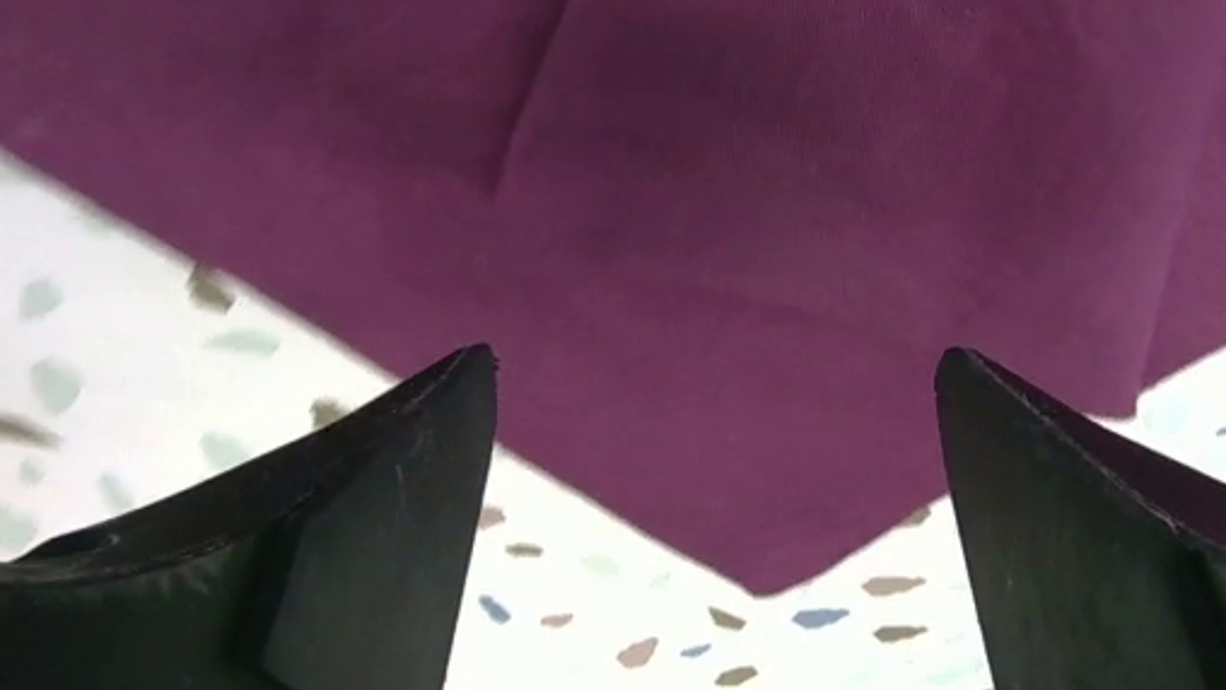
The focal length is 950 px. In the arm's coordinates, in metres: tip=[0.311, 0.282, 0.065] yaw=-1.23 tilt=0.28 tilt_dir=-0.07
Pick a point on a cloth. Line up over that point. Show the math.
Cloth: at (722, 39)
Spot straight below the gripper: (688, 199)
Error right in the picture ≈ 0.006 m
Error up in the picture ≈ 0.035 m
Picture right, in the arm's axes = (cos(yaw), sin(yaw)) = (cos(-1.23), sin(-1.23)) = (0.334, -0.942)
Picture up, in the arm's axes = (-sin(yaw), cos(yaw)) = (0.942, 0.334)
Move = error right × picture right + error up × picture up = 0.006 × (0.334, -0.942) + 0.035 × (0.942, 0.334) = (0.035, 0.006) m
Target = tip + move = (0.311, 0.282) + (0.035, 0.006) = (0.346, 0.288) m
Distance to move = √(0.035² + 0.006²) = 0.036 m
Lined up before the move (within 0.02 m)? 0.036 ≥ 0.02, so no
